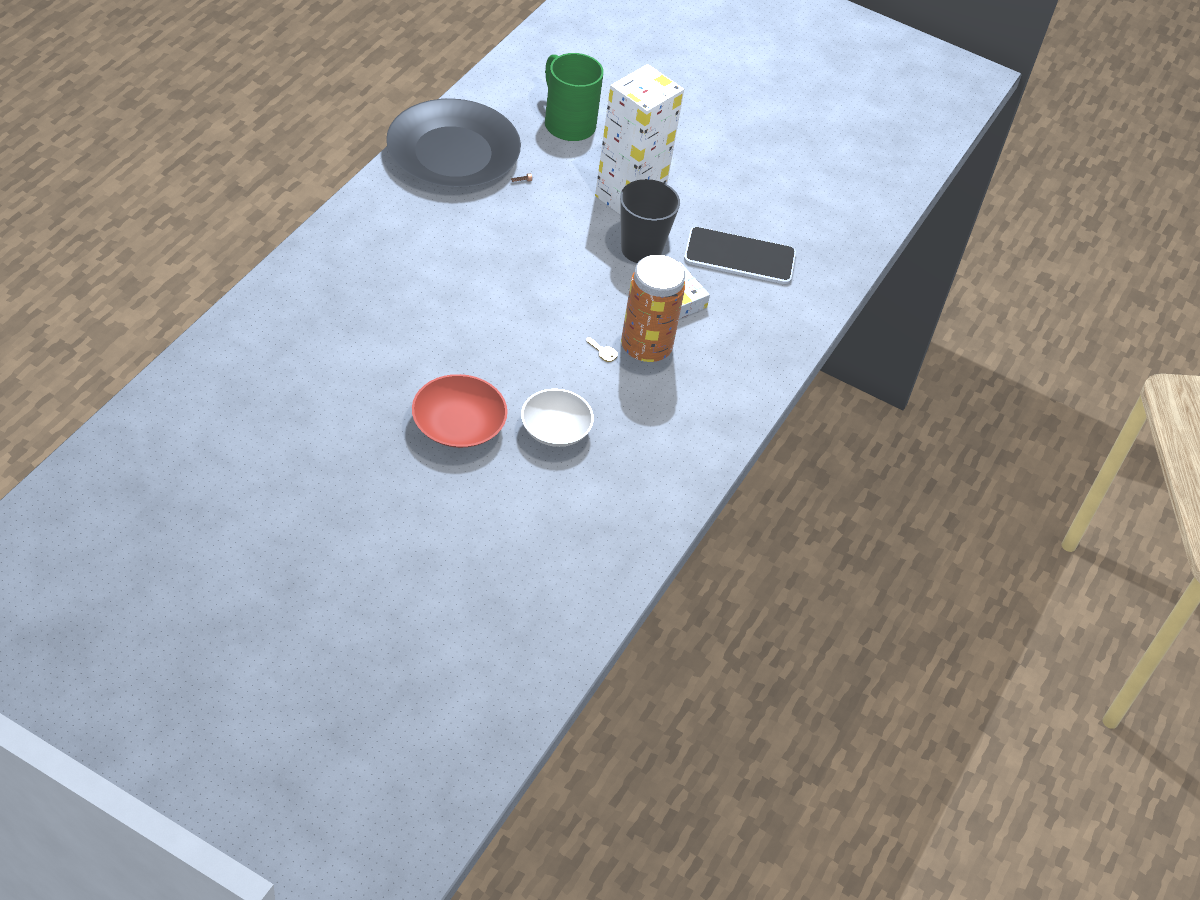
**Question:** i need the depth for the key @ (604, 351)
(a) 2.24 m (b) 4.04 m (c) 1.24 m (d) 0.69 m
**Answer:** (a) 2.24 m

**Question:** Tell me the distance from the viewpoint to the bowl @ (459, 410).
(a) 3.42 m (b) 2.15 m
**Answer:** (b) 2.15 m

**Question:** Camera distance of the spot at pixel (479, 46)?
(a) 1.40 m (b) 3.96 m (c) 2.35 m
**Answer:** (b) 3.96 m

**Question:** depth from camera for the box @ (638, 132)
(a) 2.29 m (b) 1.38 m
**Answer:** (a) 2.29 m

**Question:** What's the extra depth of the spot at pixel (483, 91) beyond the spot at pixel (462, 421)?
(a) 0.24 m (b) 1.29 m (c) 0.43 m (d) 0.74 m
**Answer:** (c) 0.43 m

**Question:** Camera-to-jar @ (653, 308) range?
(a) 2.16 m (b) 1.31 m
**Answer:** (a) 2.16 m

